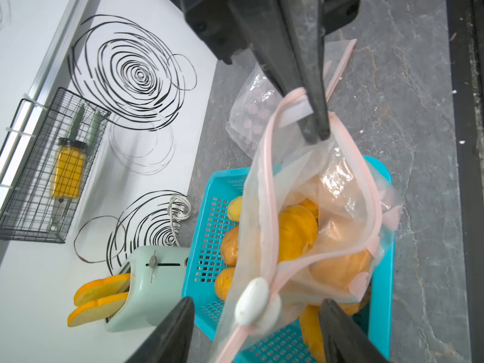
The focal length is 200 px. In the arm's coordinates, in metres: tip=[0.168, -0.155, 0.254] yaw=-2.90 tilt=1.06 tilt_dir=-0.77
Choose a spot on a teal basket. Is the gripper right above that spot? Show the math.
Teal basket: pixel (282, 348)
Where the gripper would land: (393, 276)
Error right in the picture ≈ -0.129 m
Error up in the picture ≈ -0.081 m
Picture right, in the arm's axes = (cos(yaw), sin(yaw)) = (cos(-2.90), sin(-2.90)) = (-0.971, -0.239)
Picture up, in the arm's axes = (-sin(yaw), cos(yaw)) = (0.239, -0.971)
Move = error right * picture right + error up * picture up = -0.129 * (-0.971, -0.239) + (-0.081) * (0.239, -0.971) = (0.106, 0.109) m
New position = tip + move = (0.168, -0.155) + (0.106, 0.109) = (0.274, -0.046) m
Length of the move = sqrt(0.106^2 + 0.109^2) = 0.152 m
Lined up (within 0.02 m)? 0.152 >= 0.02, so no
